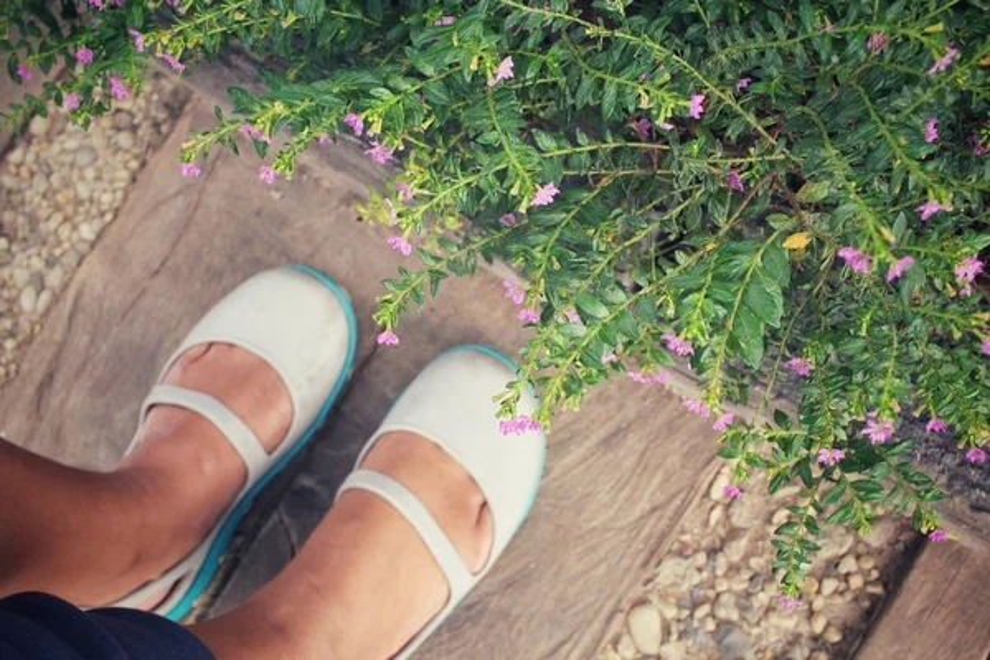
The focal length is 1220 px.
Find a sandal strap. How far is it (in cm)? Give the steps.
Position in the image: (418, 523)
Endpoints: (363, 471), (472, 583)
Size in the image = sqrt((472 - 363)**2 + (583 - 471)**2) = 156 px
Physical size ~ 8.8 cm
Depth = focal length * physical size / size in the image = 1220 * 8.8 / 156 = 68.8 cm
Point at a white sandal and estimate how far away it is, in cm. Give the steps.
Position in the image: (312, 385)
Endpoints: (164, 612), (312, 269)
Size in the image = sqrt((312 - 164)**2 + (612 - 269)**2) = 374 px
Physical size ~ 22.1 cm
Depth = focal length * physical size / size in the image = 1220 * 22.1 / 374 = 72.1 cm
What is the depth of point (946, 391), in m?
0.510
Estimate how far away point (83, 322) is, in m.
0.772
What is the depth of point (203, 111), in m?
0.761
